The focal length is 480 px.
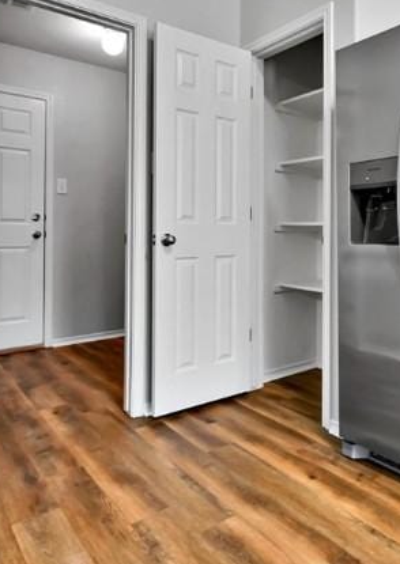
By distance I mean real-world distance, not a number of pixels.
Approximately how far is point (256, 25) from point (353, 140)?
4.25ft

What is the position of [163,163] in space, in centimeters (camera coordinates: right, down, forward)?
(-18, -63, 252)

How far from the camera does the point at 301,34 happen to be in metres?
2.45

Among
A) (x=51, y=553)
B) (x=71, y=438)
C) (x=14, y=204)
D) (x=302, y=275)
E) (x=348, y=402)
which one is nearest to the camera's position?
(x=51, y=553)

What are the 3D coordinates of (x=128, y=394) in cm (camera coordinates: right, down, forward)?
(-37, 60, 272)

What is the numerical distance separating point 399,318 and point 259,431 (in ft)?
3.27

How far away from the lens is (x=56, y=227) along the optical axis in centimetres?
445

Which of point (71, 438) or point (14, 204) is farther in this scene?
point (14, 204)

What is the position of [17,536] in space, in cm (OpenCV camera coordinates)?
(-57, 81, 170)

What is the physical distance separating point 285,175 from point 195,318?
119cm

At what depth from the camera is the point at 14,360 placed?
3948 mm

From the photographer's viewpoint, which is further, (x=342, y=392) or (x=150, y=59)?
(x=150, y=59)

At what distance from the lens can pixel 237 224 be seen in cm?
282

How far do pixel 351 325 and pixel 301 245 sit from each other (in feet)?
4.62

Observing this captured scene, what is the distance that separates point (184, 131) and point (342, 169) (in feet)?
3.15

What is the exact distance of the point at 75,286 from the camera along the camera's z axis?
456 centimetres

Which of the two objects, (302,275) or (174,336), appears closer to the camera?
(174,336)

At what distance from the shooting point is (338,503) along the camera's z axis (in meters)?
1.75

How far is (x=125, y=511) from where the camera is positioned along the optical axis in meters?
1.80

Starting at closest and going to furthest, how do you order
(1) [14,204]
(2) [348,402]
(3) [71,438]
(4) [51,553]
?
(4) [51,553]
(2) [348,402]
(3) [71,438]
(1) [14,204]

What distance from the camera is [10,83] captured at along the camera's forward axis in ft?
13.6

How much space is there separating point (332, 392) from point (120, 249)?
2978 mm

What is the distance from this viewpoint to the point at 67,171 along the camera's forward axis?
4464 millimetres
